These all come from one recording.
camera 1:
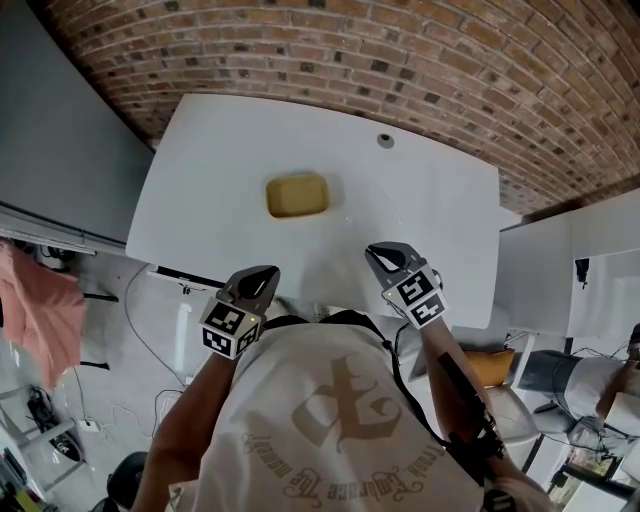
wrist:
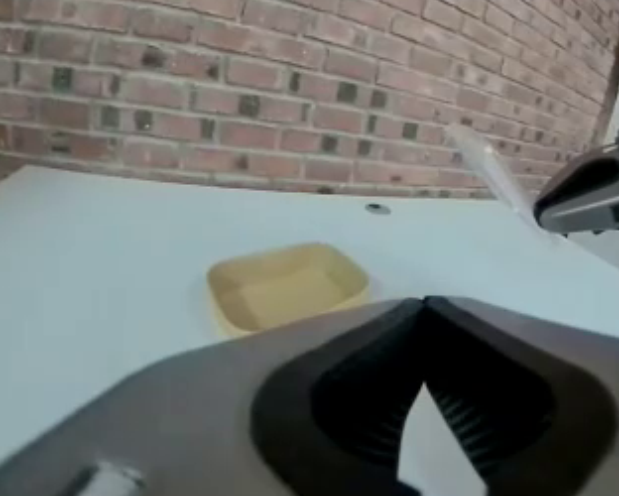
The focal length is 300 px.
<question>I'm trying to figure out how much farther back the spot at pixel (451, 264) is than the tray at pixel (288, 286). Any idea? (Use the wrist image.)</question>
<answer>About 82 mm.</answer>
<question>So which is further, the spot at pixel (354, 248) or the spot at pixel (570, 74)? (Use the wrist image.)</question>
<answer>The spot at pixel (570, 74).</answer>
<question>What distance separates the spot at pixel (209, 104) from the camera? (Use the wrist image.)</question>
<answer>About 554 mm.</answer>
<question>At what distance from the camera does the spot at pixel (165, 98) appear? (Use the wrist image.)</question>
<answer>About 534 mm.</answer>
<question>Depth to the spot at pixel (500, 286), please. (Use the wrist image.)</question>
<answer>About 441 mm.</answer>
